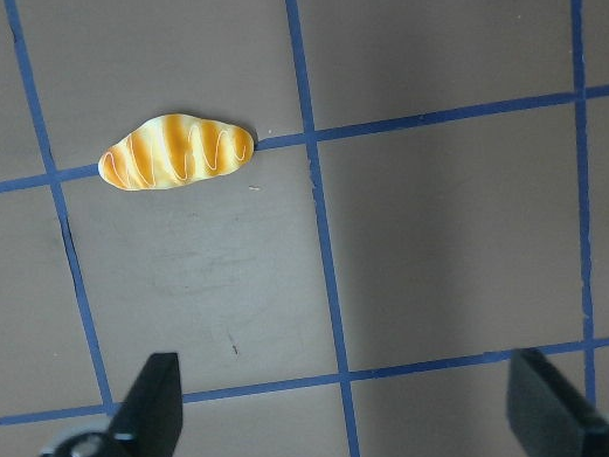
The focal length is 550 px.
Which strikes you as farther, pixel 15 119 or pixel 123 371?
pixel 123 371

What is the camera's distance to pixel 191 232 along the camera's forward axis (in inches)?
19.98

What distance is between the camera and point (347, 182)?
1.623 ft

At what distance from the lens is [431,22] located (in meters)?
0.463

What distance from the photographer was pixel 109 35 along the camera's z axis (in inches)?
18.47

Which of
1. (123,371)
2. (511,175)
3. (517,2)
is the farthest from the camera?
(123,371)

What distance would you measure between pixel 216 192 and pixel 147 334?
15.8 cm

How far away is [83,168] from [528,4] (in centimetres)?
41.3

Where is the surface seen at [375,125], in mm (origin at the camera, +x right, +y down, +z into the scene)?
(63, -91, 483)

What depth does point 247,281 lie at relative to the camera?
1.699 feet

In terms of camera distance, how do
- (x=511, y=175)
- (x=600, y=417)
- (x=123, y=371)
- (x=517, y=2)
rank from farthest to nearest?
(x=123, y=371) → (x=511, y=175) → (x=517, y=2) → (x=600, y=417)

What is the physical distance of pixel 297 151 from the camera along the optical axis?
1.604ft

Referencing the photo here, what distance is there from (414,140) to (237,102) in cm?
15.9

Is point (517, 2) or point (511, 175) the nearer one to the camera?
point (517, 2)

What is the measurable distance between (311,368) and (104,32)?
0.361 m

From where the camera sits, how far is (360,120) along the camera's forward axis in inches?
18.98

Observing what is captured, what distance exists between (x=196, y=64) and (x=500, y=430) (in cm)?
45.7

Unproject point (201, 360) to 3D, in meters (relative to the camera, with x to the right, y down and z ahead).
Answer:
(-0.101, 0.130, 0.537)

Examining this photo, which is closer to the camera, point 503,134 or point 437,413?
point 503,134

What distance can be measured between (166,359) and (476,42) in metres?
0.422

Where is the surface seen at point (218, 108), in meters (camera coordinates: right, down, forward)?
(-0.076, -0.106, 0.481)

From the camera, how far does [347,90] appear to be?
0.476m

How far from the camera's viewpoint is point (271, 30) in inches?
18.35
